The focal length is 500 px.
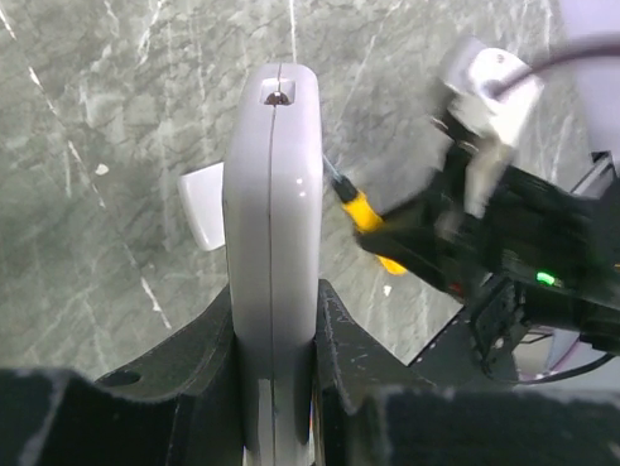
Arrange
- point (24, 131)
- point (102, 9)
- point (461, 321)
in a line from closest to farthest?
point (24, 131)
point (102, 9)
point (461, 321)

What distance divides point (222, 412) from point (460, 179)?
23.4 cm

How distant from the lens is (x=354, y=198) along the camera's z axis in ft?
1.184

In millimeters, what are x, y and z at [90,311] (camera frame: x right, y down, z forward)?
(-120, 43, 267)

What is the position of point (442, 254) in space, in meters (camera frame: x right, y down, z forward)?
(0.082, 0.013, 0.306)

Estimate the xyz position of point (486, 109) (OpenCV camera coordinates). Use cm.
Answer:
(8.1, -5.7, 22.7)

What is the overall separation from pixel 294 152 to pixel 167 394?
0.042 meters

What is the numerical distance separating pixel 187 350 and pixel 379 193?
0.331 m

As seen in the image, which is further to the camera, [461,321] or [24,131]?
[461,321]

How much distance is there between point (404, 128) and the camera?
0.424 m

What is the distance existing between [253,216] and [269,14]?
29.5cm

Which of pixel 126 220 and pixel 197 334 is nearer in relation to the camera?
pixel 197 334

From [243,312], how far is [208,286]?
22.5 cm

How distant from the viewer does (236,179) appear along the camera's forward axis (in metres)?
0.079

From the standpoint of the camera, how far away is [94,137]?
0.875ft

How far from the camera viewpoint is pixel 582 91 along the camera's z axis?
2.150 ft

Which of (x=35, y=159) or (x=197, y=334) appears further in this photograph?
(x=35, y=159)

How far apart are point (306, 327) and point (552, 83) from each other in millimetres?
610

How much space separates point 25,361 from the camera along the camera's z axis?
0.813 feet

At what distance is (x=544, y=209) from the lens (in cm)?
27.0

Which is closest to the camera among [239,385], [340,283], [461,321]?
[239,385]

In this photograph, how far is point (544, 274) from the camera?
0.271 m

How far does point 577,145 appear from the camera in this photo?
2.096ft
